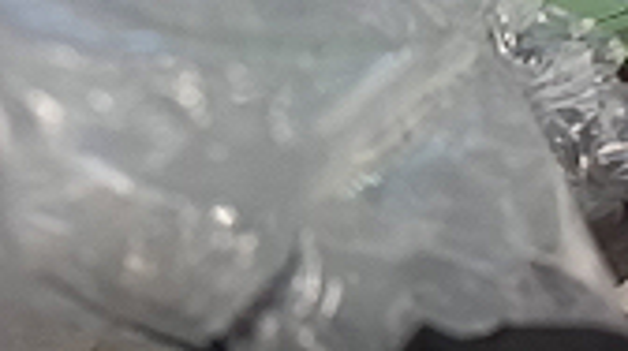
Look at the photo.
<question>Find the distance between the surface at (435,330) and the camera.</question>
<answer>The depth is 74 mm.</answer>
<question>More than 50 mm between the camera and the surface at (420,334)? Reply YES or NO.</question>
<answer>YES</answer>
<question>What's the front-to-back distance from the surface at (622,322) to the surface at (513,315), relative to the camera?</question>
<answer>Around 40 mm, I think.</answer>
